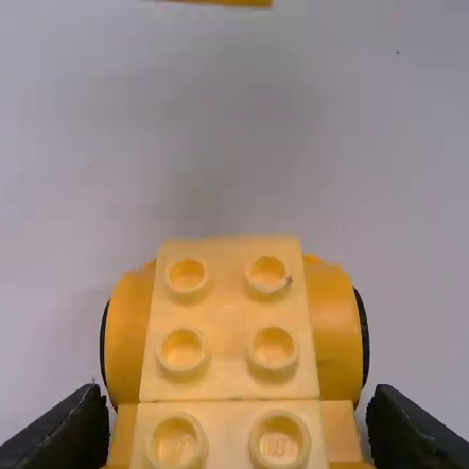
Along the camera's viewing axis, the yellow build at pixel (233, 354) is 0.077 meters out.
The yellow block at pixel (230, 334) measures 0.031 meters across.
